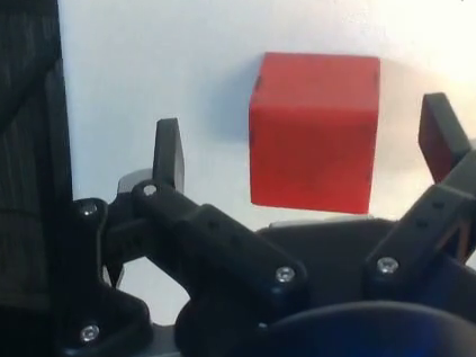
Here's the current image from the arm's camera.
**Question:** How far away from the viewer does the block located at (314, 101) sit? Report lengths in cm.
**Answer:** Somewhere near 25.8 cm.

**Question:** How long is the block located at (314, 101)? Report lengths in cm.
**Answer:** I make the block located at (314, 101) about 6.7 cm.

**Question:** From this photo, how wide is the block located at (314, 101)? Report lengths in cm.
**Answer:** Just about 4.7 cm.

